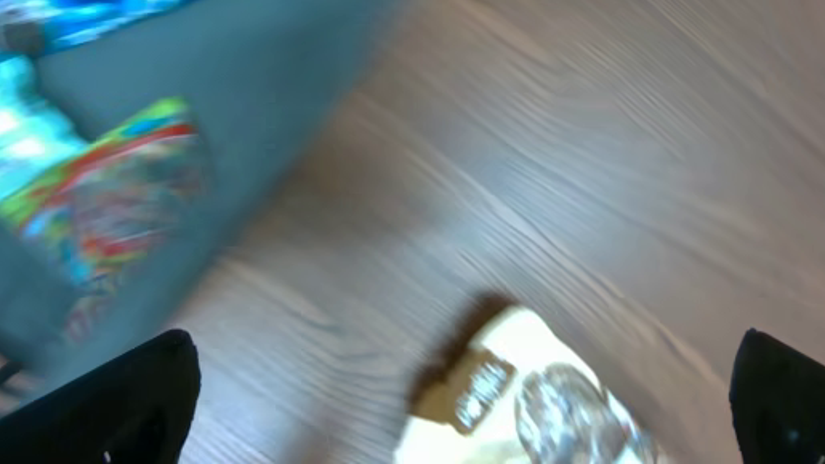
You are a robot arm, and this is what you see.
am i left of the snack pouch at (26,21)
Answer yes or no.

No

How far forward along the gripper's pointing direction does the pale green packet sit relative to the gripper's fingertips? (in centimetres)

24.9 cm

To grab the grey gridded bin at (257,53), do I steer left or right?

Left

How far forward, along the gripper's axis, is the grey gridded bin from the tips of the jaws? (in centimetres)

31.7 cm

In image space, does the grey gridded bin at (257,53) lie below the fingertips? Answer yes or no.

No

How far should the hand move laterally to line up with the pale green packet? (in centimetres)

Left 29.9 cm

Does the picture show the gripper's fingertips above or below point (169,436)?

Above

